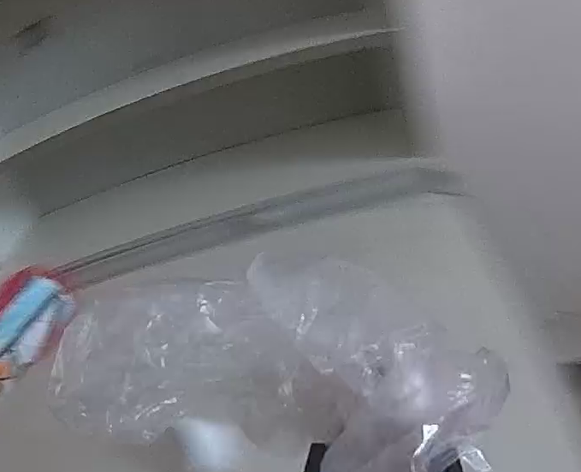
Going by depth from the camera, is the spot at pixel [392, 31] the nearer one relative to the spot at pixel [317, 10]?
yes

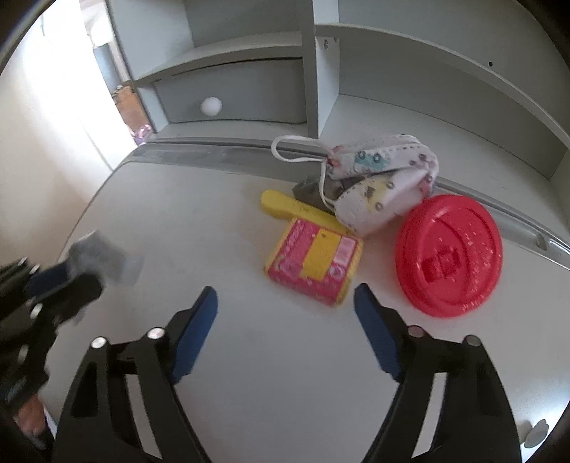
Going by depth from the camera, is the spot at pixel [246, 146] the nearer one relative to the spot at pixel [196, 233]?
no

